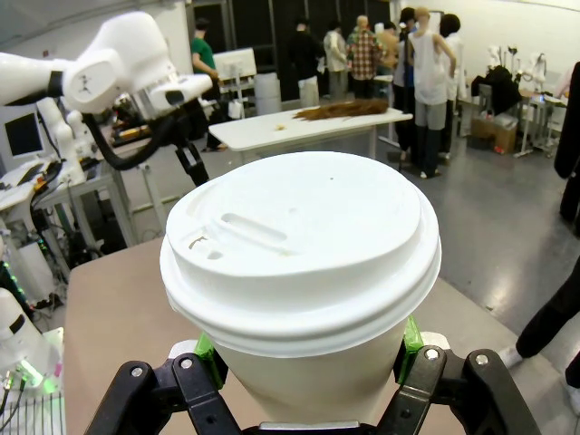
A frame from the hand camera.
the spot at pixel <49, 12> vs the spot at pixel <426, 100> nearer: spot at pixel <426, 100>
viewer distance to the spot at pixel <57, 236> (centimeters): 188
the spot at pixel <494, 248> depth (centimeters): 207
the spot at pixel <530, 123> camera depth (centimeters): 355
